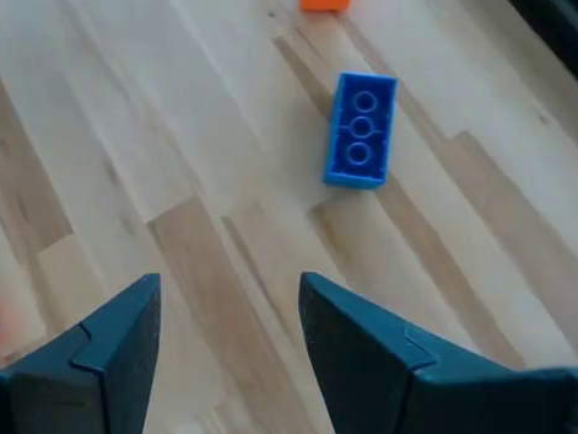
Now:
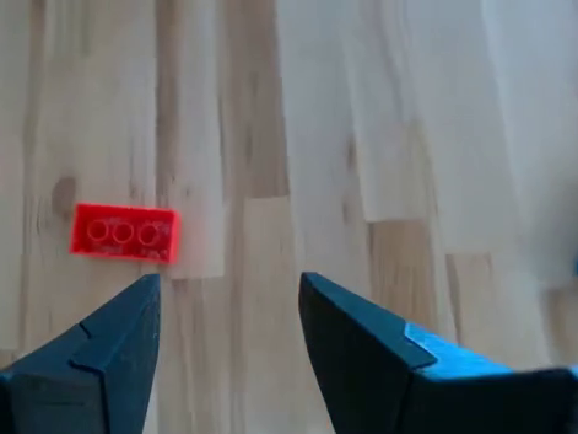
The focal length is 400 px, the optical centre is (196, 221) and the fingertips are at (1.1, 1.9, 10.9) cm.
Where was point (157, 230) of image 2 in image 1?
out of view
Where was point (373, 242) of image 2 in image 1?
[159, 238]
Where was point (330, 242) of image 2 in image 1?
[124, 256]
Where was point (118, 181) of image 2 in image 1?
out of view
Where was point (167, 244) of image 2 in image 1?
out of view
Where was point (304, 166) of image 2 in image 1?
[75, 199]
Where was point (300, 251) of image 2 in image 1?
[101, 276]
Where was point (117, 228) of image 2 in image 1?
out of view
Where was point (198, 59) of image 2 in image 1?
out of view
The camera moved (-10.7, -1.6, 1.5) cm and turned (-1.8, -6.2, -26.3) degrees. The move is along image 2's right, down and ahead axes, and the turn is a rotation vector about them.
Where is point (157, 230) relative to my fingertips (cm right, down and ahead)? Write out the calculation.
In image 1: out of view, so can't triangulate
Estimated depth ~ 24.2 cm
Right of the camera = (x - centre x) * depth / focal length = (157 - 196) * 24.2 / 400 = -2.4 cm
Down from the camera = (y - centre y) * depth / focal length = (230 - 221) * 24.2 / 400 = 0.5 cm
Offset = (right, down, depth) - fingertips = (-2.4, 0.5, 24.2) - (1.1, 1.9, 10.9) = (-3.5, -1.4, 13.3) cm
Would the fingertips close on that exact spot? no
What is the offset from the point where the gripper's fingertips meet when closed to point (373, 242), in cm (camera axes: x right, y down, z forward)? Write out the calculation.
In image 1: (159, 238)
Lens distortion: small
With the camera's turn undone = (159, 238) rotated by (1.8, 6.2, 26.3) degrees = (200, 217)
Disparity in x = 200 - 373 = -173 px
Pixels from centre = 200 - 196 = 4 px
Depth = (focal length * move right - pixels from centre * move ahead) / disparity = (400 * (-10.7) - 4 * 1.5) / (-173) = (-4280 - 6) / (-173) = -4286 / (-173) = 24.8 cm
Right of the camera = (x - centre x) * depth / focal length = (373 - 196) * 24.8 / 400 = 11.0 cm
Down from the camera = (y - centre y) * depth / focal length = (242 - 221) * 24.8 / 400 = 1.3 cm
Offset = (right, down, depth) - fingertips = (11.0, 1.3, 24.8) - (1.1, 1.9, 10.9) = (9.9, -0.6, 13.9) cm
Would the fingertips close on that exact spot? no
